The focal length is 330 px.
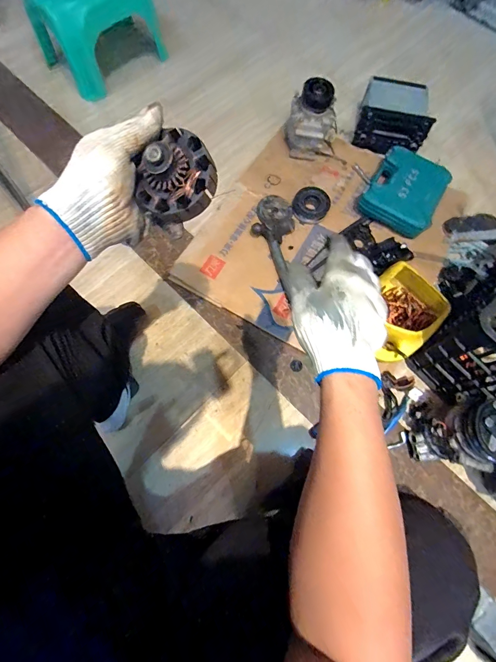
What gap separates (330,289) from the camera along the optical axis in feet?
1.00

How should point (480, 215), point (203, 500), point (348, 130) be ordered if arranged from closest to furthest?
point (203, 500), point (480, 215), point (348, 130)

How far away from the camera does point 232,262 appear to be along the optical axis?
2.933 ft

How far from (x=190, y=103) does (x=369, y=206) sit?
727mm

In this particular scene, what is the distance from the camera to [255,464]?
747 mm

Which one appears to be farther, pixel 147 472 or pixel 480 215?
pixel 480 215

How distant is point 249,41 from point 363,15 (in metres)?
0.57

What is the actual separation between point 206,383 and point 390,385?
0.45 m

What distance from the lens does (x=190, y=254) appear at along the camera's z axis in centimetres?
88.7

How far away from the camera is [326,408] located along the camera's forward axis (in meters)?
0.28

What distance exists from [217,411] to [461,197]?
1007 mm

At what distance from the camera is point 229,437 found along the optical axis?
768 mm

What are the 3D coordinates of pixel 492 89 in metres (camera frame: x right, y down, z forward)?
(0.906, -0.892, 1.212)

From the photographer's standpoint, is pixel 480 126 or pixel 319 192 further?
pixel 480 126

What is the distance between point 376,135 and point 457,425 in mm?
884

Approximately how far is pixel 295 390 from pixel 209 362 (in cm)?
22.4

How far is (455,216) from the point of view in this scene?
100.7cm

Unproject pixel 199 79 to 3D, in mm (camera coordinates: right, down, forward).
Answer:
(-171, -893, 1165)

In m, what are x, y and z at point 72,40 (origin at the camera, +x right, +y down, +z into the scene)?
(-0.573, -0.949, 1.069)

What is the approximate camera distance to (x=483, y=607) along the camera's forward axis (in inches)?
23.30

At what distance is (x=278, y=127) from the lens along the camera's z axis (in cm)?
111.6

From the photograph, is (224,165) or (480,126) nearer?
(224,165)

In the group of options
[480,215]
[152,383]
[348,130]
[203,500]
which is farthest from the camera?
[348,130]
